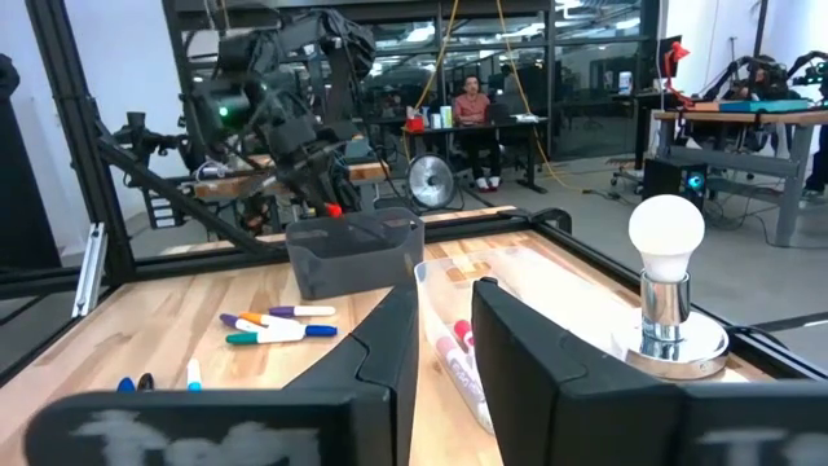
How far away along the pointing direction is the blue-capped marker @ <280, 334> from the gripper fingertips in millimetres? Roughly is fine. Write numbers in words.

three hundred seventeen millimetres

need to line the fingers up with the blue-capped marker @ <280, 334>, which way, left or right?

left

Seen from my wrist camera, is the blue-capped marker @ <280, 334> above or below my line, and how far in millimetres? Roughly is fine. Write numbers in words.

two hundred twenty-nine millimetres down

